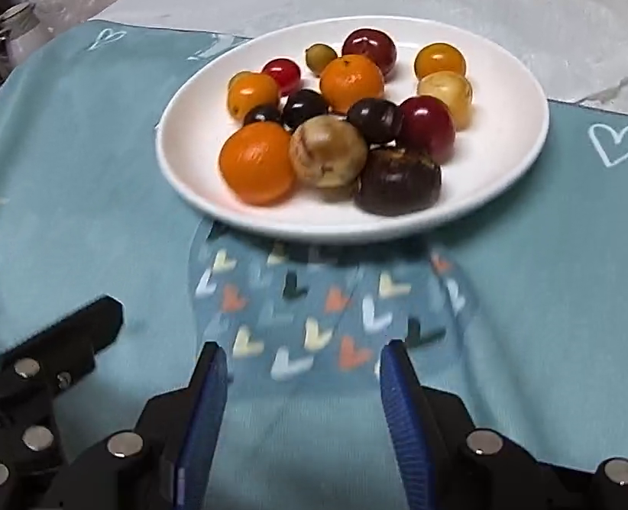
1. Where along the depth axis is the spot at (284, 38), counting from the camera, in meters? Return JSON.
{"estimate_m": 0.37}
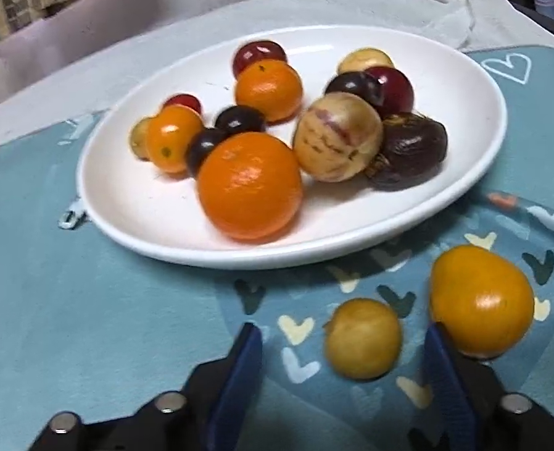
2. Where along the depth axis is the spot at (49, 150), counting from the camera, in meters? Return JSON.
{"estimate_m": 0.29}
